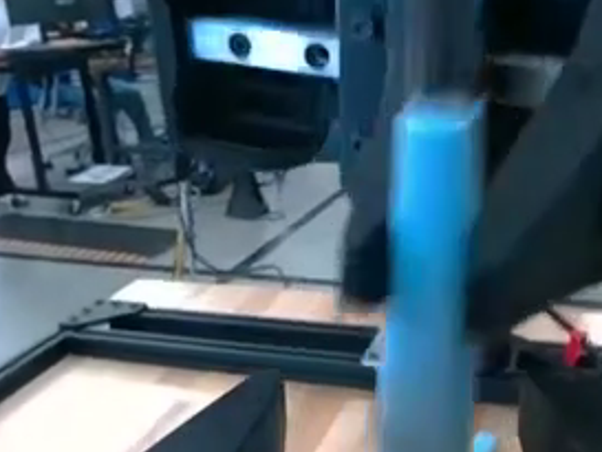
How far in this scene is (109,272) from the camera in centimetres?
328.2

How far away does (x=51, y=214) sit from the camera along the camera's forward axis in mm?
4225

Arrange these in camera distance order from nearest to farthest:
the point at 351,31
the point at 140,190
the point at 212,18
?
1. the point at 351,31
2. the point at 212,18
3. the point at 140,190

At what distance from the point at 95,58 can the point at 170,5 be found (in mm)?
4510

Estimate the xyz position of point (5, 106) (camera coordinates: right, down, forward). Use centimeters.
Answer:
(-173.1, -69.2, 434.2)

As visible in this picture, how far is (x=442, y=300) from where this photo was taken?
3.40 inches

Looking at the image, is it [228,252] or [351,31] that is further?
[228,252]

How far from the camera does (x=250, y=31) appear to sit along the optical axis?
0.169m

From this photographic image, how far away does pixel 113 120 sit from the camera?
4.575 meters

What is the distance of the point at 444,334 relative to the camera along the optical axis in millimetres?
87

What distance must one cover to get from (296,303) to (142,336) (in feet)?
0.482

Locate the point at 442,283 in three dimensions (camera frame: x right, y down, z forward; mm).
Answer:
(17, 7, 86)

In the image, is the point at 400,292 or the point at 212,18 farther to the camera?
the point at 212,18

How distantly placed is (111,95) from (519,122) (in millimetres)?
4612

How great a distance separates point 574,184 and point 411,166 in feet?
0.085

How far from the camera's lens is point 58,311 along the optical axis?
2.901 m

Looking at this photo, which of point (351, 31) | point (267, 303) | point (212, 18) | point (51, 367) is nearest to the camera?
point (351, 31)

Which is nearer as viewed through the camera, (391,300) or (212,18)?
(391,300)

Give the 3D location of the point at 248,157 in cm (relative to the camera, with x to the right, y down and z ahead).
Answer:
(-1.3, -1.7, 18.7)

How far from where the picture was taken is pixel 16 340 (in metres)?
2.682

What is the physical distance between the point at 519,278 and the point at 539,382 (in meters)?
0.019

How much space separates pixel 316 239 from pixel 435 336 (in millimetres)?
3426

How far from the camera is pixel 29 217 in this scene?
4.206 metres
